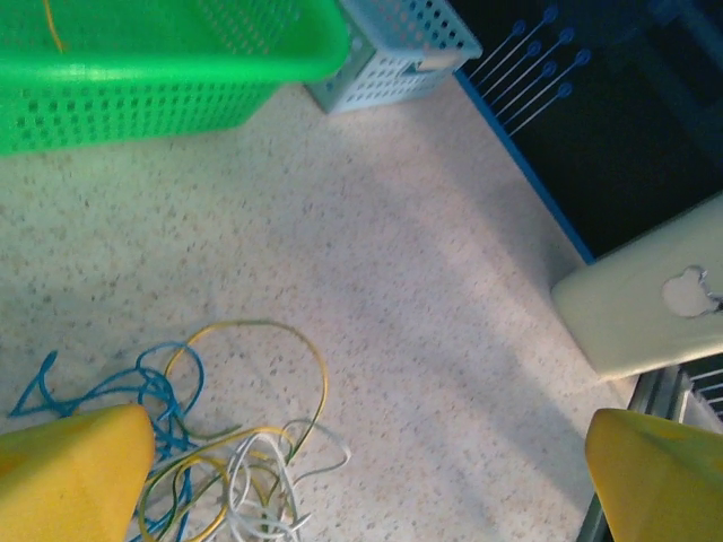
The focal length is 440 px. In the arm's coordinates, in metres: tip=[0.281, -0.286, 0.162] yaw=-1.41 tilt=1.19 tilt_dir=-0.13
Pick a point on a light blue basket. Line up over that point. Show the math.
Light blue basket: at (390, 64)
Where the gripper would land: (171, 507)
Gap right in the image ~ 0.076 m
Gap up in the image ~ 0.334 m
Image right, in the arm's axes = (cos(yaw), sin(yaw)) = (cos(-1.41), sin(-1.41)) = (0.160, -0.987)
Image up, in the arm's axes = (-sin(yaw), cos(yaw)) = (0.987, 0.160)
Move = gap right * image right + gap up * image up = 0.076 * (0.160, -0.987) + 0.334 * (0.987, 0.160) = (0.342, -0.022) m
New position = tip + move = (0.281, -0.286) + (0.342, -0.022) = (0.623, -0.308) m
Distance to move = sqrt(0.342**2 + (-0.022)**2) = 0.343 m
Lined up already (within 0.02 m)? 0.343 >= 0.02, so no
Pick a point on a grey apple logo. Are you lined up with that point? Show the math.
Grey apple logo: at (689, 298)
Where the gripper would land: (171, 507)
Gap right in the image ~ 0.377 m
Gap up in the image ~ 0.185 m
Image right, in the arm's axes = (cos(yaw), sin(yaw)) = (cos(-1.41), sin(-1.41)) = (0.160, -0.987)
Image up, in the arm's axes = (-sin(yaw), cos(yaw)) = (0.987, 0.160)
Move = gap right * image right + gap up * image up = 0.377 * (0.160, -0.987) + 0.185 * (0.987, 0.160) = (0.243, -0.342) m
New position = tip + move = (0.281, -0.286) + (0.243, -0.342) = (0.524, -0.628) m
Distance to move = sqrt(0.243**2 + (-0.342)**2) = 0.420 m
Lined up (within 0.02 m)? 0.420 >= 0.02, so no
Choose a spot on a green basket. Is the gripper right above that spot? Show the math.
Green basket: at (98, 70)
Where the gripper would land: (171, 507)
Gap right in the image ~ -0.087 m
Gap up in the image ~ 0.131 m
Image right, in the arm's axes = (cos(yaw), sin(yaw)) = (cos(-1.41), sin(-1.41)) = (0.160, -0.987)
Image up, in the arm's axes = (-sin(yaw), cos(yaw)) = (0.987, 0.160)
Move = gap right * image right + gap up * image up = -0.087 * (0.160, -0.987) + 0.131 * (0.987, 0.160) = (0.115, 0.107) m
New position = tip + move = (0.281, -0.286) + (0.115, 0.107) = (0.396, -0.179) m
Distance to move = sqrt(0.115**2 + 0.107**2) = 0.157 m
Lined up (within 0.02 m)? 0.157 >= 0.02, so no
